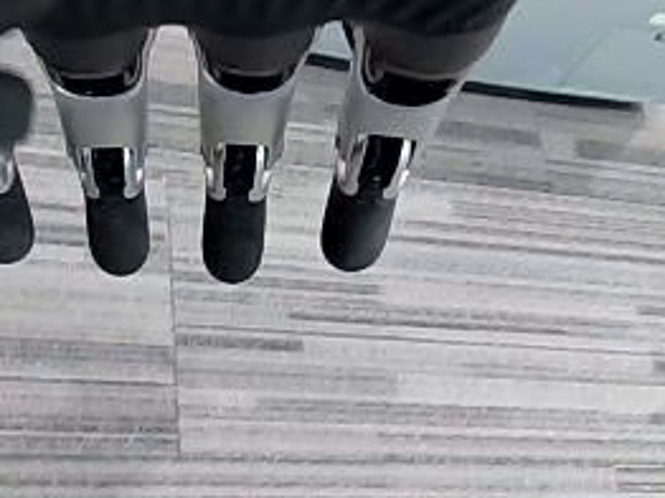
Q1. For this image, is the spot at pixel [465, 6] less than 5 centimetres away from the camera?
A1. no

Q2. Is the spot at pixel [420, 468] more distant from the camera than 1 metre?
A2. no

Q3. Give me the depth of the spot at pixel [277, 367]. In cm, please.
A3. 76.2 centimetres or so.

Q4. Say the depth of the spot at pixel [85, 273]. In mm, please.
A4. It's roughly 726 millimetres from the lens.

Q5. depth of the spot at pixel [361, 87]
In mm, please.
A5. About 140 millimetres.

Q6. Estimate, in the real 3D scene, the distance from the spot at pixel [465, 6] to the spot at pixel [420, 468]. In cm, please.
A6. The distance is about 72.2 centimetres.

